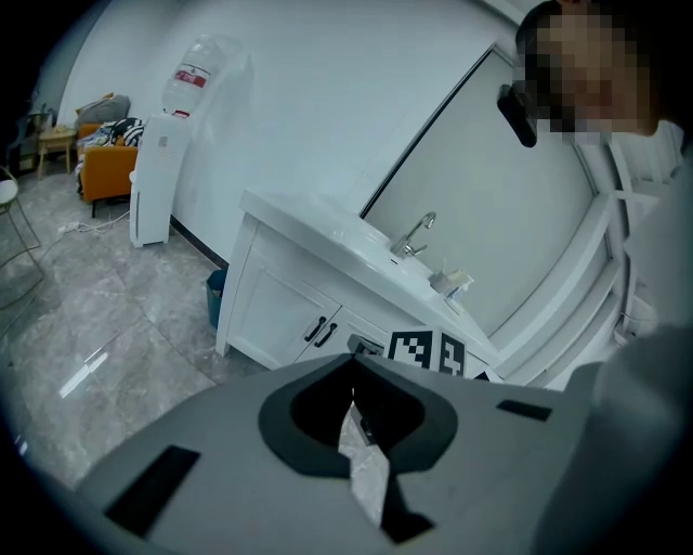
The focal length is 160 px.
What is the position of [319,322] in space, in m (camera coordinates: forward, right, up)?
(0.455, -0.087, -0.133)

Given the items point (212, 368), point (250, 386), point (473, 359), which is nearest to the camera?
point (250, 386)

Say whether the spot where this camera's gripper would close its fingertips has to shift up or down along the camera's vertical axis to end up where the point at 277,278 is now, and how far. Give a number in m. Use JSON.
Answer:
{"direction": "up", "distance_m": 0.049}

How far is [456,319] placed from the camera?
58.3cm

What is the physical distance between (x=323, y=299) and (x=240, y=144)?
101.1 cm

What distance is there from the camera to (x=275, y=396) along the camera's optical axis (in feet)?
0.183

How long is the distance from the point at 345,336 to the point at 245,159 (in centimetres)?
104.7

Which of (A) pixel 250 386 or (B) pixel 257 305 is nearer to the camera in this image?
(A) pixel 250 386

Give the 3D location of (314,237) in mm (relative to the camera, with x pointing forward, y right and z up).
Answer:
(329, -74, 80)

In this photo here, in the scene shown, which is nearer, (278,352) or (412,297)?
(412,297)

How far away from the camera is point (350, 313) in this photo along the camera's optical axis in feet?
1.435

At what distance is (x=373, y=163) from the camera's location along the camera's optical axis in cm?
66.7

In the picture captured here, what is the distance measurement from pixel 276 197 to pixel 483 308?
1.489m

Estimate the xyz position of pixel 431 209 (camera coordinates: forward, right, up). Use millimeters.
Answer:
(854, 472, 388)

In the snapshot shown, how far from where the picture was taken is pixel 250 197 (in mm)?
300

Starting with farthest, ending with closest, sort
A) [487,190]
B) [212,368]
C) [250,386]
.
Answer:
[487,190] > [212,368] > [250,386]

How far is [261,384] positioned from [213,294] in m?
0.750

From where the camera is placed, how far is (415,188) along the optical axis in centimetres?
81.9

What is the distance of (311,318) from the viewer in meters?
0.464

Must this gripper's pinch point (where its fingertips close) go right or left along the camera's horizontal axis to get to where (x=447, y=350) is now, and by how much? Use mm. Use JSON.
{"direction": "right", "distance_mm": 95}

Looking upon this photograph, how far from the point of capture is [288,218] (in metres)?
0.315

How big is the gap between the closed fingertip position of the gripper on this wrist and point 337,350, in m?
0.443

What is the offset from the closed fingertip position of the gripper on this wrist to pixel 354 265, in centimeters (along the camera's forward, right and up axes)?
(23.8, 0.1, 7.8)

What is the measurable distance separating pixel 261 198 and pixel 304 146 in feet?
1.972

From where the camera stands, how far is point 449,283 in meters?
0.763

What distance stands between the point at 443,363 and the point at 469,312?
1.280m
